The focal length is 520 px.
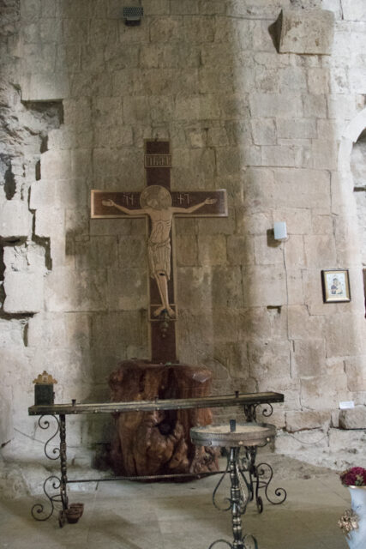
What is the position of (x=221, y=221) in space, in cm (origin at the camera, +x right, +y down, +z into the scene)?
(36, -50, 494)

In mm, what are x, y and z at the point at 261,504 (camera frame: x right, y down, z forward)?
(490, 1445, 3279)

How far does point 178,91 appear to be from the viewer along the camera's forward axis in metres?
5.09

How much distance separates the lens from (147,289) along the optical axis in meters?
4.78

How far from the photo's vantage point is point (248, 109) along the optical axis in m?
5.12

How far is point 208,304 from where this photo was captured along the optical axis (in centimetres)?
484

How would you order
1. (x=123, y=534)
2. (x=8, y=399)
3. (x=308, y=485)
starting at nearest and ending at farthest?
(x=123, y=534), (x=308, y=485), (x=8, y=399)

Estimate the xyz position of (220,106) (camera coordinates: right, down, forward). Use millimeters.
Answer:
(368, -1637, 5102)

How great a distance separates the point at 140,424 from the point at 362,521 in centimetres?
191

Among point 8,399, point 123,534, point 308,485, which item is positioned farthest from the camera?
point 8,399

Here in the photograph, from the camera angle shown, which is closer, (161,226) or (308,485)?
(308,485)

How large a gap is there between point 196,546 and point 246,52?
4444mm

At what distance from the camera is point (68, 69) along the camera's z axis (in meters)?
5.04

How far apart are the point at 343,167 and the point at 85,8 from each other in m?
2.99

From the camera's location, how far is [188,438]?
3934 mm

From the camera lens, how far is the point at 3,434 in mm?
4395

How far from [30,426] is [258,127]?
3.50 metres

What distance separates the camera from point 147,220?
478 centimetres

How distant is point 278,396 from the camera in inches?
138

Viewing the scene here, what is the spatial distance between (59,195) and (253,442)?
10.4 ft

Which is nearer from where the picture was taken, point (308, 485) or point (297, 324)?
point (308, 485)

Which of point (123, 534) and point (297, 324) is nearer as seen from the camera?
point (123, 534)

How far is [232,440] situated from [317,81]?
4047mm
